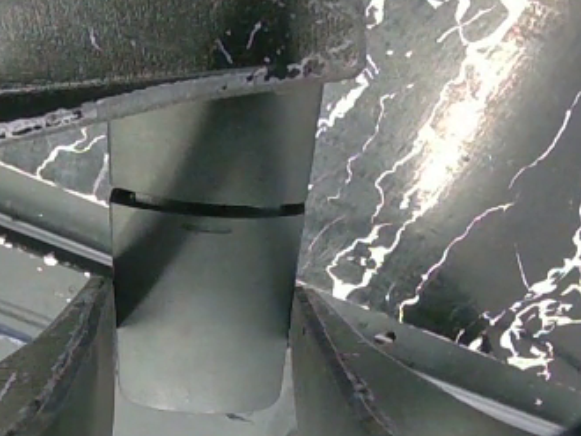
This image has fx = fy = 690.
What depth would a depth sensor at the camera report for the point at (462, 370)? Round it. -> 41 cm
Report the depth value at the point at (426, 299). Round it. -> 38 cm
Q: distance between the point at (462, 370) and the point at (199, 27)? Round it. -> 34 cm
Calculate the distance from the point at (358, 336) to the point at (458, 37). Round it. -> 22 cm
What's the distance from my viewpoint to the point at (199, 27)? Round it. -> 10 cm
